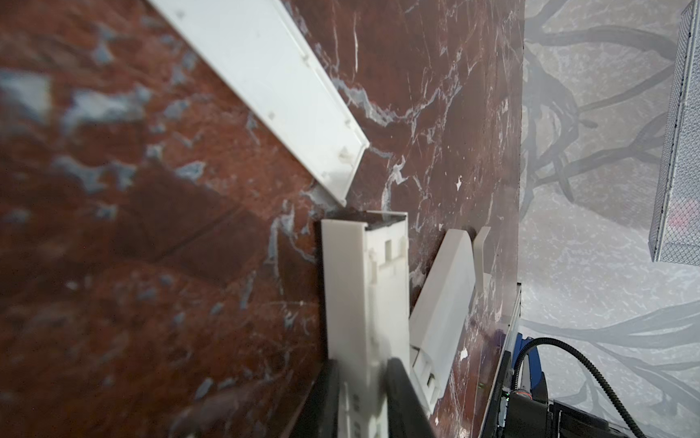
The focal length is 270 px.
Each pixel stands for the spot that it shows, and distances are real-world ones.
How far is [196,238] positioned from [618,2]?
0.70 metres

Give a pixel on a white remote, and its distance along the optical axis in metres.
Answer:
[365,280], 0.084 metres

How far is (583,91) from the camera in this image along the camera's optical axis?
0.49 meters

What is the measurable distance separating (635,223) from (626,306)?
163 millimetres

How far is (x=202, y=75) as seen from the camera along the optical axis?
65mm

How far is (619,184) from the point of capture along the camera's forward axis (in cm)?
49.0

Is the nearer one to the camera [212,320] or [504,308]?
[212,320]

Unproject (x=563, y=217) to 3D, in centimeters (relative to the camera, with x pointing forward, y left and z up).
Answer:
(55.4, -45.0, 0.2)

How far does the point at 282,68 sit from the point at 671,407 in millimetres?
897

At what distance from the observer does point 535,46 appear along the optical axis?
0.51 meters

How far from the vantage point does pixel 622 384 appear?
56.4cm

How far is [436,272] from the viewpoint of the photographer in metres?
0.18

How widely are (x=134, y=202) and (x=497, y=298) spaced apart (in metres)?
0.44

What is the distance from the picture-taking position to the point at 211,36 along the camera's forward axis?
6.5 centimetres

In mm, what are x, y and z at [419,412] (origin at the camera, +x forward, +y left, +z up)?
(68, -18, -45)

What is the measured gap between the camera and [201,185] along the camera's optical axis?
0.07 m

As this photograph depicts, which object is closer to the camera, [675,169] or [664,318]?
[675,169]

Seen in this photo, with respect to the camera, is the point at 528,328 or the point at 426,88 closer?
the point at 426,88
